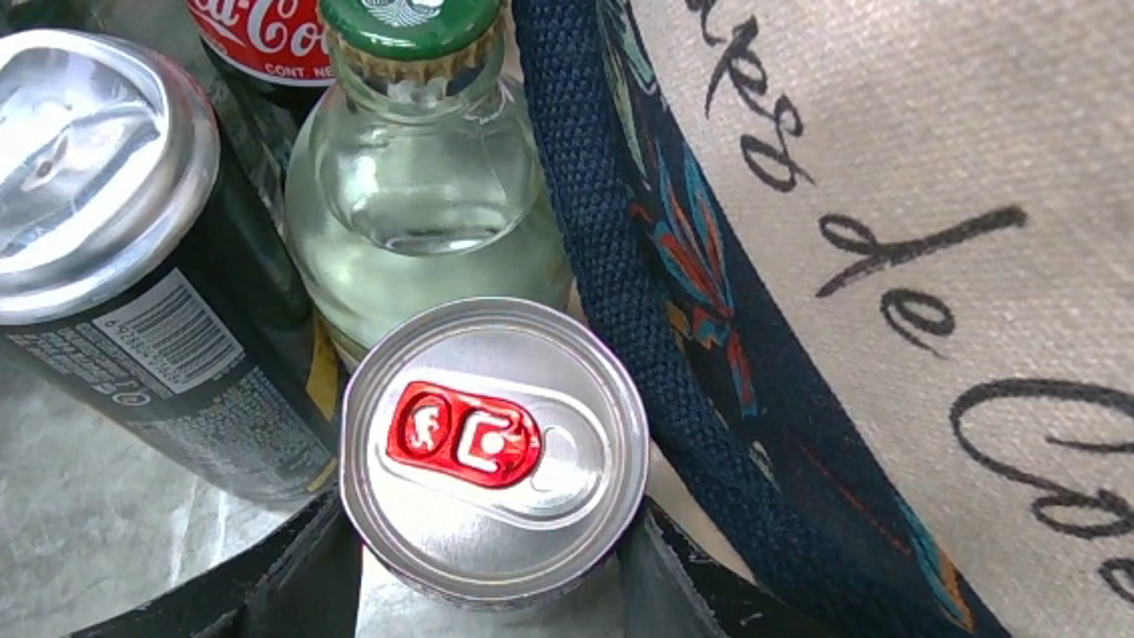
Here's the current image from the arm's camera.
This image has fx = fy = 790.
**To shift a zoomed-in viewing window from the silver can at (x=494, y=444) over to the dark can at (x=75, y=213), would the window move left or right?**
left

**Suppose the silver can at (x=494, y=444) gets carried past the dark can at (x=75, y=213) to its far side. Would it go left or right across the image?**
left

